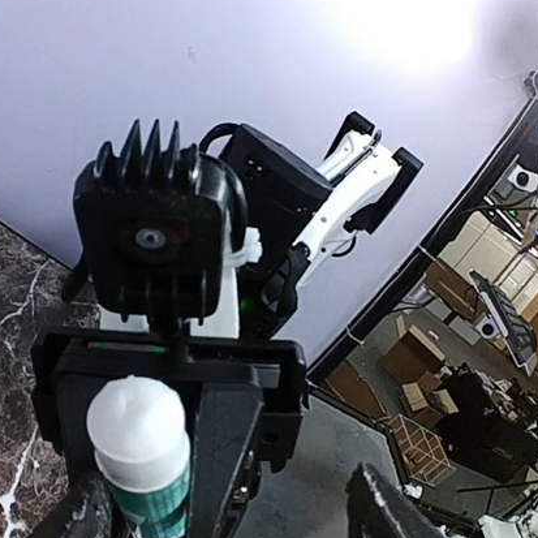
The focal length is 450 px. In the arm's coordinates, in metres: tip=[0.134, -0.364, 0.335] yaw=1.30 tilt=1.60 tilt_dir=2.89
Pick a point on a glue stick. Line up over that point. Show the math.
Glue stick: at (137, 433)
Spot straight below the gripper: (175, 535)
Gap right in the picture ≈ -0.026 m
Gap up in the picture ≈ 0.000 m
Picture right, in the arm's axes = (cos(yaw), sin(yaw)) = (cos(1.30), sin(1.30)) = (0.267, 0.964)
Picture up, in the arm's axes = (-sin(yaw), cos(yaw)) = (-0.964, 0.267)
Move = gap right * picture right + gap up * picture up = -0.026 * (0.267, 0.964) + 0.000 * (-0.964, 0.267) = (-0.007, -0.025) m
Goal = tip + move = (0.134, -0.364) + (-0.007, -0.025) = (0.127, -0.389) m
Distance to move = sqrt((-0.007)^2 + (-0.025)^2) = 0.026 m
Lined up already (within 0.02 m)? 0.026 >= 0.02, so no
